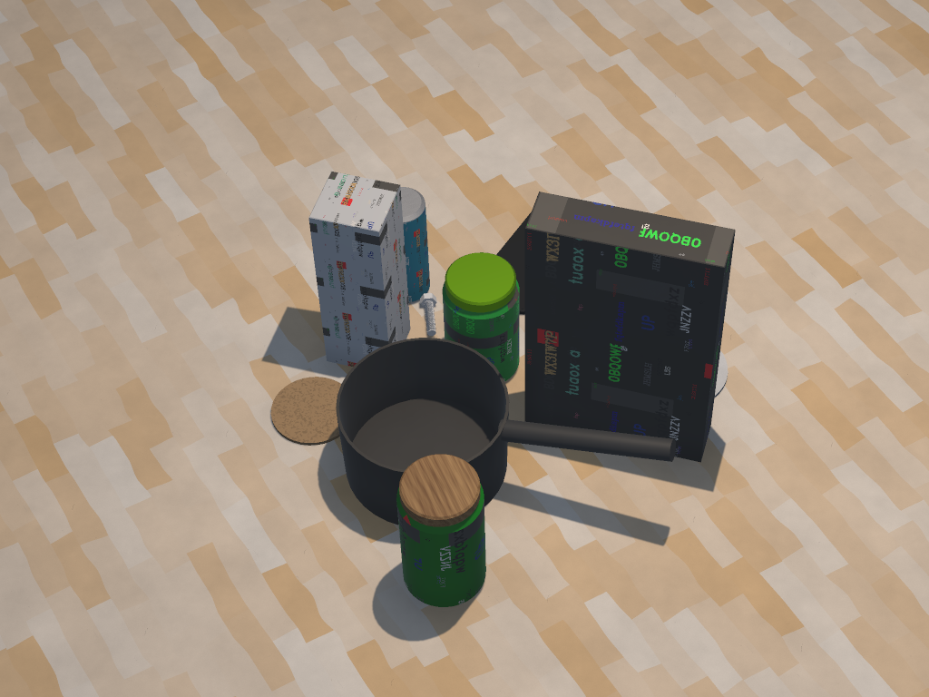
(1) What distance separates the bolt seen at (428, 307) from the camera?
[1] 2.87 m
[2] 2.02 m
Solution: [2]
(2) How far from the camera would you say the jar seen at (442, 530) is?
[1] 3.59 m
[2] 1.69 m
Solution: [2]
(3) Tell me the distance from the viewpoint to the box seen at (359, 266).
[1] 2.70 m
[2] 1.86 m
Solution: [2]
